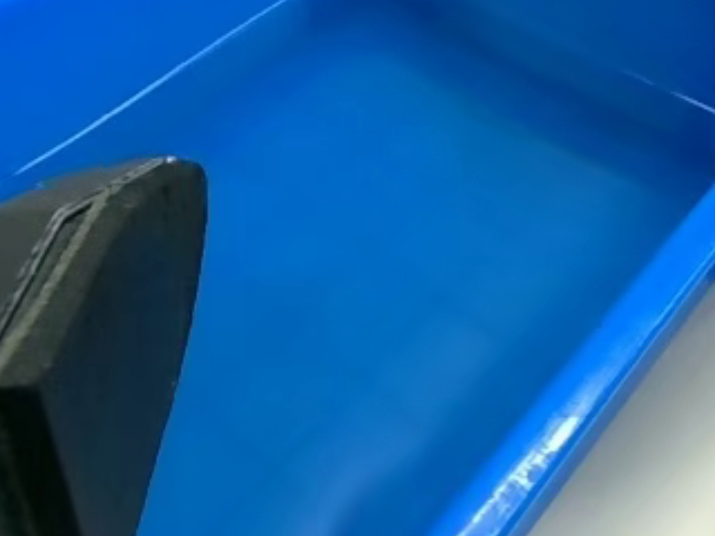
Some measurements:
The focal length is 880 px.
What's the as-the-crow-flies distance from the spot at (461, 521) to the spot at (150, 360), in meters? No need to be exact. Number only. 0.08
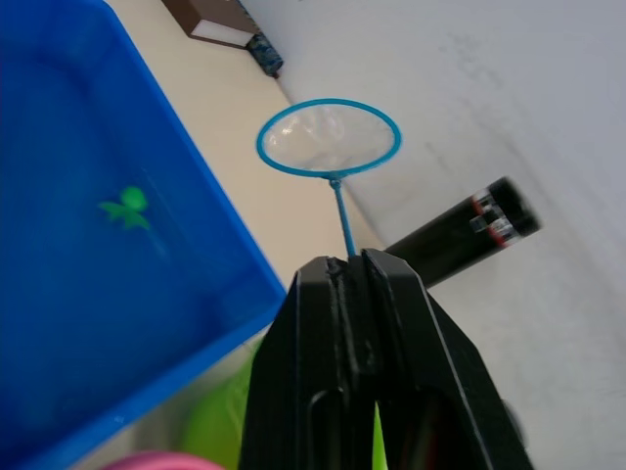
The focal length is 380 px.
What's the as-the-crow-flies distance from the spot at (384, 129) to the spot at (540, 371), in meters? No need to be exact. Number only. 0.52
